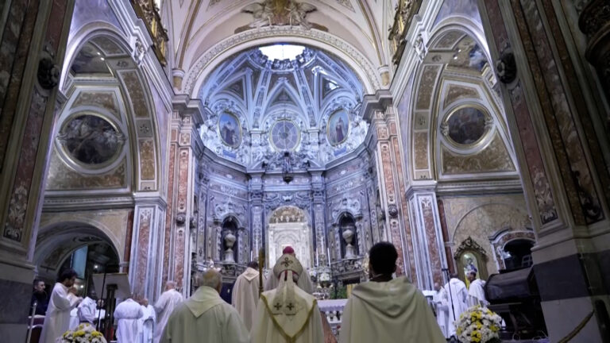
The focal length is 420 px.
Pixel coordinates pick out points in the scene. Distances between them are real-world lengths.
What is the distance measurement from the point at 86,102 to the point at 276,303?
999cm

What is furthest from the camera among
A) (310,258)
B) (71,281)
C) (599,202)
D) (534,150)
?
(310,258)

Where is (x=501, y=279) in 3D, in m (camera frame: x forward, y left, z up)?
(7.17, -3.35, -1.83)

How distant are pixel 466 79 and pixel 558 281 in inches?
347

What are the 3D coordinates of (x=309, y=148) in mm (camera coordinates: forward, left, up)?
(21281, -221, 1144)

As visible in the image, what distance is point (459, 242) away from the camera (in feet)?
40.3

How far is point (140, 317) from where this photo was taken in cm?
900

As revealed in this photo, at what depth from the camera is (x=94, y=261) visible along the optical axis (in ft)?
61.1

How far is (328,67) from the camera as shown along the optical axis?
63.6 ft

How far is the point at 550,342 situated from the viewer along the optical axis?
4.41 meters

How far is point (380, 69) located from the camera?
1474 centimetres

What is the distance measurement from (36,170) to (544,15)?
6.14 m

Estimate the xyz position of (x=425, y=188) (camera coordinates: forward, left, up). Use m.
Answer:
(12.33, -3.52, -0.50)

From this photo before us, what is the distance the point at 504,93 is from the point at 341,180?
563 inches

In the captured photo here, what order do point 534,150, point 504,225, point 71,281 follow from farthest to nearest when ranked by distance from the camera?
1. point 504,225
2. point 71,281
3. point 534,150

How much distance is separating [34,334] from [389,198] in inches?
390

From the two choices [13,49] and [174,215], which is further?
[174,215]

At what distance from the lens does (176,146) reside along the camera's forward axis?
13414 millimetres

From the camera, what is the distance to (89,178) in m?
12.3

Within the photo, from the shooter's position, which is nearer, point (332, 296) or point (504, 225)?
point (504, 225)

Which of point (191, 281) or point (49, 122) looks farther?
point (191, 281)

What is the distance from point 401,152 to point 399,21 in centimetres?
398

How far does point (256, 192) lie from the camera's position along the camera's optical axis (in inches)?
784
